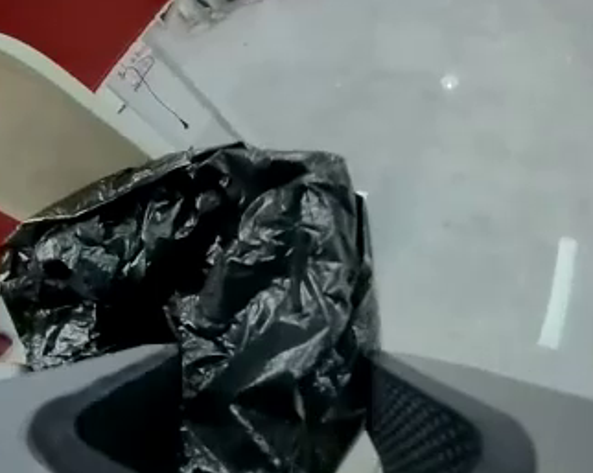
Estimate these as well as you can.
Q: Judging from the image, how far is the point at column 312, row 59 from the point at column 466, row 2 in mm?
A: 686 mm
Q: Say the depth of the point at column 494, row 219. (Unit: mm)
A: 494 mm
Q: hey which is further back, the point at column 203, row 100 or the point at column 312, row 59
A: the point at column 312, row 59
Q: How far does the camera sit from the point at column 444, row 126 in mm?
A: 634 mm
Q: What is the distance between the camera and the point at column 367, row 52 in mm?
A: 908 mm
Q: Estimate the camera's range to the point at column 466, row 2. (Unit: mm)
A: 804 mm
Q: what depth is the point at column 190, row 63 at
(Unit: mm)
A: 1823 mm
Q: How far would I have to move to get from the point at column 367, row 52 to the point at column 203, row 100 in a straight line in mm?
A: 679 mm
